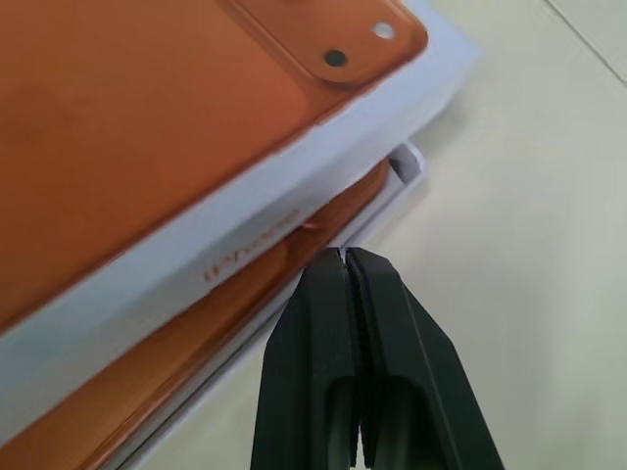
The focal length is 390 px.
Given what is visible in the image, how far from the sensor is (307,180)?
0.294ft

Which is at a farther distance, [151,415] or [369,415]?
[151,415]

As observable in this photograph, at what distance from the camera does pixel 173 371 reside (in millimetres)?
99

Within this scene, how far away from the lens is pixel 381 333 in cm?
6.3

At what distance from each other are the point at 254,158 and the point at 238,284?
1.37 inches

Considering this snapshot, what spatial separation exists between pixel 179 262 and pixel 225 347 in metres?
0.037

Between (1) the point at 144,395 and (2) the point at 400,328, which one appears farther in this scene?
(1) the point at 144,395

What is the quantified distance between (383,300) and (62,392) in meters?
0.073

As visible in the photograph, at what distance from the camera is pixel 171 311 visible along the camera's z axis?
93 mm

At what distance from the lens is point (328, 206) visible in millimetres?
110

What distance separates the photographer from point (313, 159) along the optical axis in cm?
8.9

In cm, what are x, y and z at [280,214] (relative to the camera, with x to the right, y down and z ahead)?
(-0.7, -0.5, 9.3)

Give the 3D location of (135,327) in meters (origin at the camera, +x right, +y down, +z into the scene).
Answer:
(-0.038, 0.021, 0.085)

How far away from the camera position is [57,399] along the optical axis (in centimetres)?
8.4

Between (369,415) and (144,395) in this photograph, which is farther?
(144,395)

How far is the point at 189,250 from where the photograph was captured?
80 mm

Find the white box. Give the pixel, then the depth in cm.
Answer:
(400, 185), 13.4 cm

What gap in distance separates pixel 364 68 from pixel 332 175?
1.15 inches
